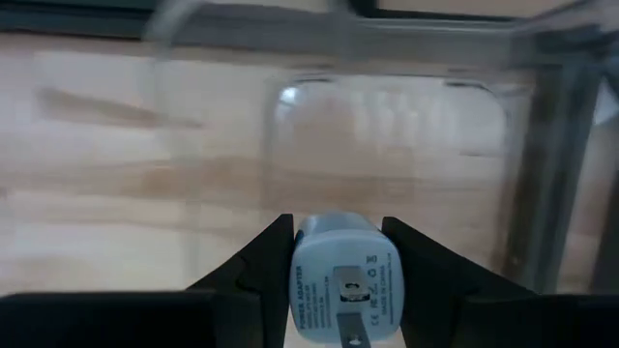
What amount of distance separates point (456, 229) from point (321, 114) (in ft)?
0.353

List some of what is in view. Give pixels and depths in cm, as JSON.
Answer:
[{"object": "metal prong", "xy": [343, 331], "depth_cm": 7.4}]

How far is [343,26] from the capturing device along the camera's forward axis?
16.7cm

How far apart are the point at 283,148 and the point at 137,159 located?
0.093 m

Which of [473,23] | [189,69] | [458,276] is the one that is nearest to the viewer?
[458,276]

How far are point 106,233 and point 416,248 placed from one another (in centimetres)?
20.5

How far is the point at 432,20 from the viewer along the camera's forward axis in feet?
0.530

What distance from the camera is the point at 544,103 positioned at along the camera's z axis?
169 mm

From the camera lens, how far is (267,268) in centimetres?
6.8

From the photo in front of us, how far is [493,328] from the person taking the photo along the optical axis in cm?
4.9

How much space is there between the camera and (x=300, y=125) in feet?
0.604

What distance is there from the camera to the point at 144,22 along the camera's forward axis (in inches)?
6.85

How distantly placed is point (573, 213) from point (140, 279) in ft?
0.904

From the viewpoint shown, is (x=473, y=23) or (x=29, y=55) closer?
(x=473, y=23)

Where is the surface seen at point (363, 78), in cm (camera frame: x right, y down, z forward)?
(3.0, -5.6, 17.8)

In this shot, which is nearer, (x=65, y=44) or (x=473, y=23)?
(x=473, y=23)

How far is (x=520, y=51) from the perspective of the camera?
0.528 ft

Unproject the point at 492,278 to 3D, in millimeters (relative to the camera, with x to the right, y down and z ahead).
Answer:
(37, 21, 64)
